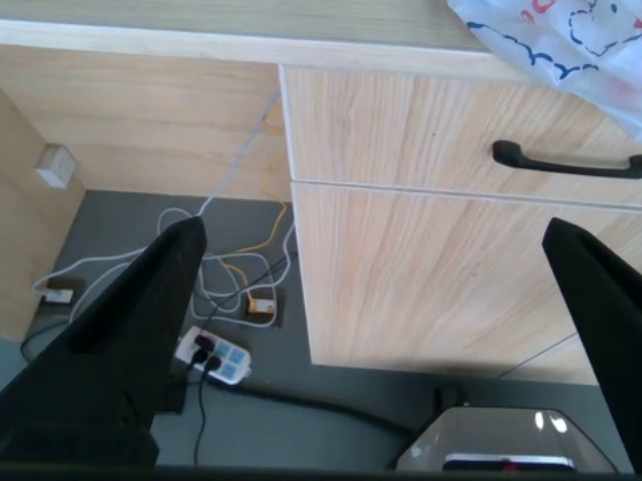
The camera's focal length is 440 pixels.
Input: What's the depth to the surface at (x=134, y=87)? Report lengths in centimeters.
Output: 91.2cm
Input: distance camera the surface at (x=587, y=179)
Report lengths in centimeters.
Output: 36.7cm
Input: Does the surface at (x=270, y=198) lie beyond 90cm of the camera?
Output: yes
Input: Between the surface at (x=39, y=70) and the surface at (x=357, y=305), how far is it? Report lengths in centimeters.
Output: 77.1cm
